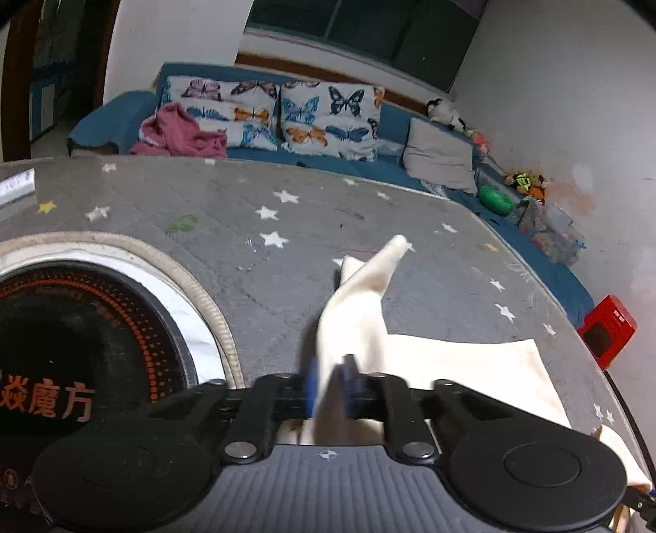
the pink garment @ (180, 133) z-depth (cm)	100
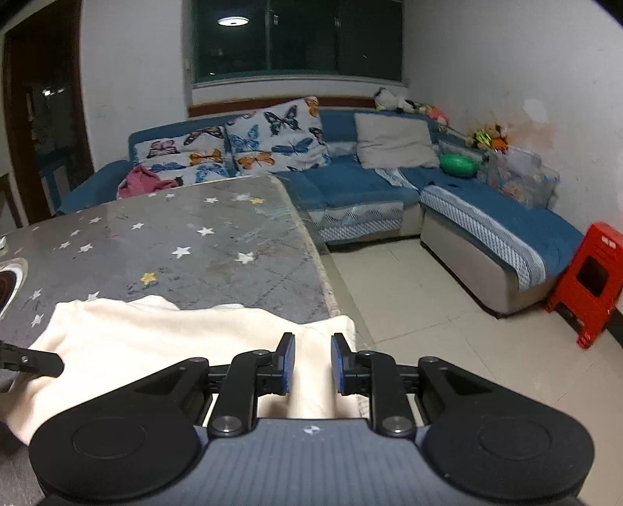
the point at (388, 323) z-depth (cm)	112
